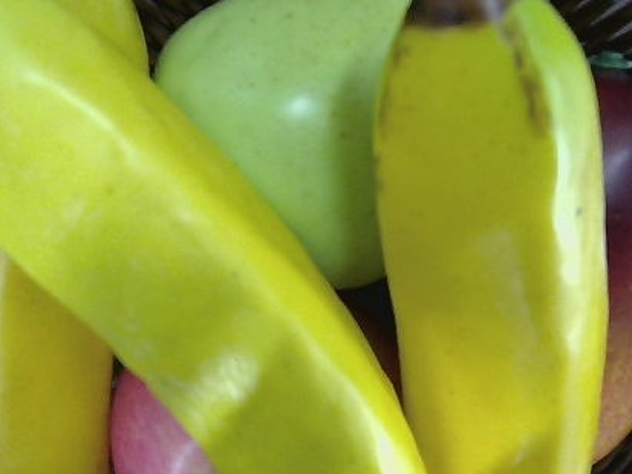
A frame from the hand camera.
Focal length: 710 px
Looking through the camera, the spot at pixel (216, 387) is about 12.0 centimeters away.
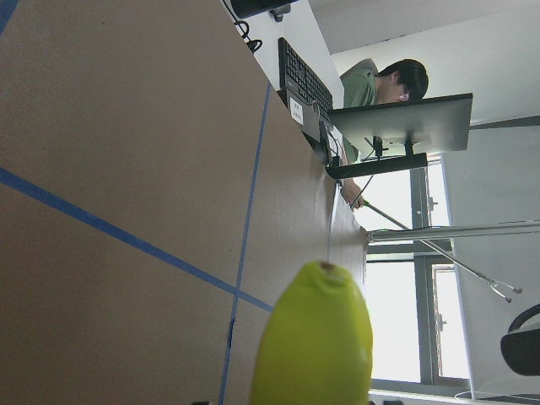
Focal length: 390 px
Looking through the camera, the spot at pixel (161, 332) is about 42.0 centimeters away.
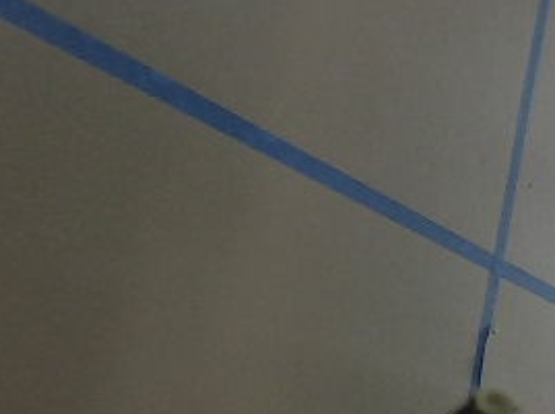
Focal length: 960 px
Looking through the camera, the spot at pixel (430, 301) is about 51.4 centimeters away.
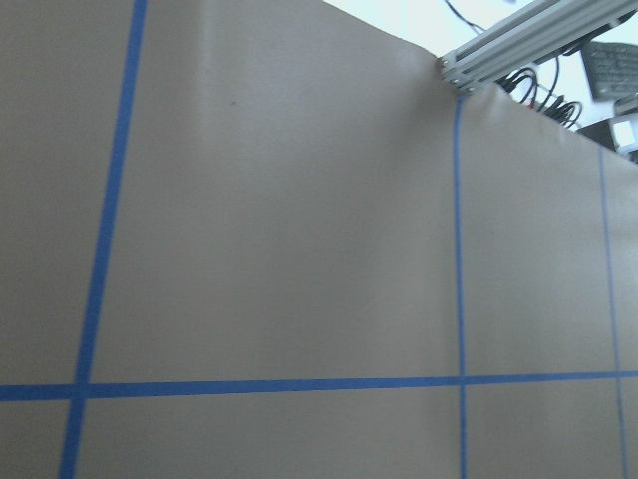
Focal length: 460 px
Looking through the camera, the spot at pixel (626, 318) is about 79.4 centimeters away.
